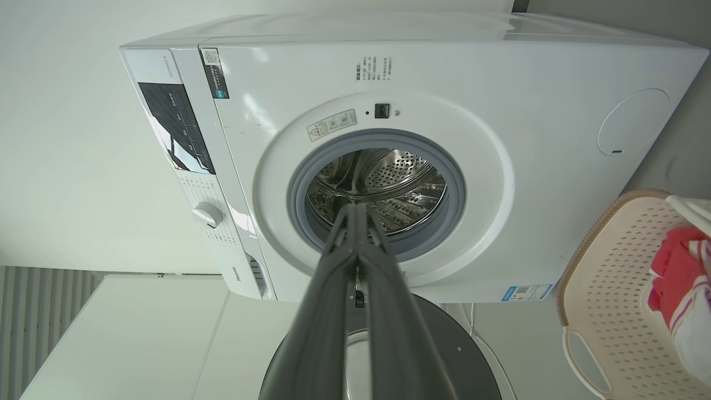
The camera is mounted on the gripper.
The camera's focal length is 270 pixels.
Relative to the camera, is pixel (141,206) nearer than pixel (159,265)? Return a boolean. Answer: true
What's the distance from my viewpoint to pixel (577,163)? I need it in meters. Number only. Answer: 0.451
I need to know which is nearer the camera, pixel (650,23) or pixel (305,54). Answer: pixel (305,54)
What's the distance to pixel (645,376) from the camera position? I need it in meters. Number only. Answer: 0.392
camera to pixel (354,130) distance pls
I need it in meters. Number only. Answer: 0.441
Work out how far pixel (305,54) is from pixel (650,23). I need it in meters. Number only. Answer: 0.607
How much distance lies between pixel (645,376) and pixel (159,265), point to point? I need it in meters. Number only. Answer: 1.978
